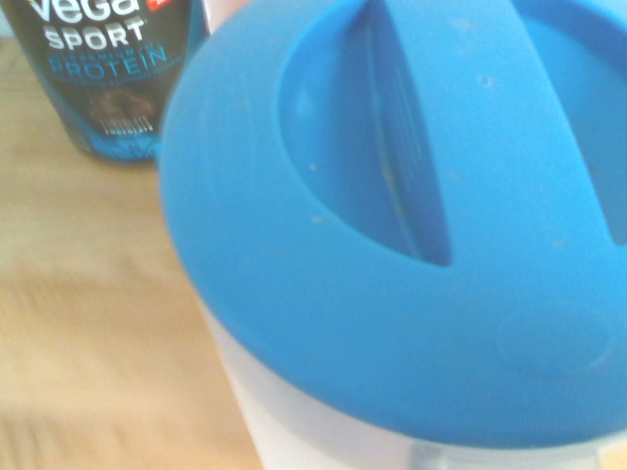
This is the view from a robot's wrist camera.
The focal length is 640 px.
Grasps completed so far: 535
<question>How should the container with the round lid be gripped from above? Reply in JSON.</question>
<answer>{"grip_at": "raised bar across the lid", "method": "pinch the bar from both sides using the recesses", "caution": "the lid may come off, so support the body if lifting"}</answer>
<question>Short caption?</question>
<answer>Blue-lidded container beside a protein package</answer>
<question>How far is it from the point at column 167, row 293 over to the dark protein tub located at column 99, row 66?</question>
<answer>15.3 centimetres</answer>
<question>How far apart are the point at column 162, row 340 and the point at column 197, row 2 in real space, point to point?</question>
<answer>21.7 centimetres</answer>
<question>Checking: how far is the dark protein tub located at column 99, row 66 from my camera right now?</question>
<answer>39.7 centimetres</answer>
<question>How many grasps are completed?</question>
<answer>So far, 535 grasps have been completed.</answer>
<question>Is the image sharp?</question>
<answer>No, the image is somewhat soft and blurry.</answer>
